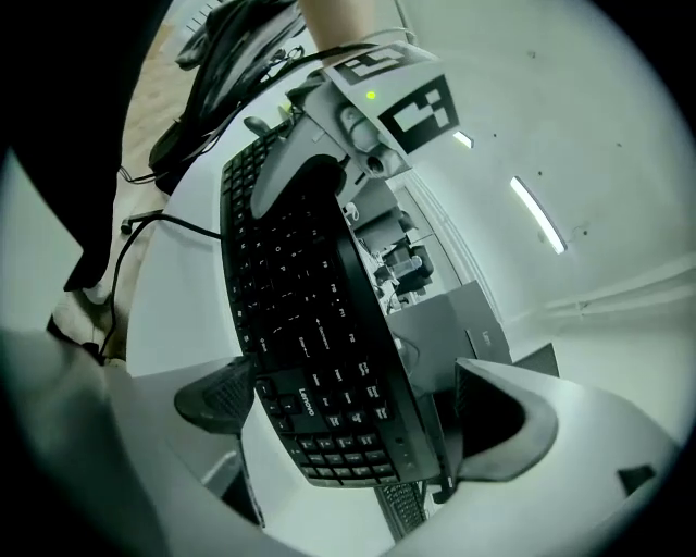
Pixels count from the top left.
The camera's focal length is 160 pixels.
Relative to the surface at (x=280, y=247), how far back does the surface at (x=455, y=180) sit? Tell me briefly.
Close to 260.6 cm.
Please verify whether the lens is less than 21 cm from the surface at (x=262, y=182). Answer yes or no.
Yes.
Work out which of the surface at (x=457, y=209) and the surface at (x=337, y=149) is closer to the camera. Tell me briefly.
That's the surface at (x=337, y=149).
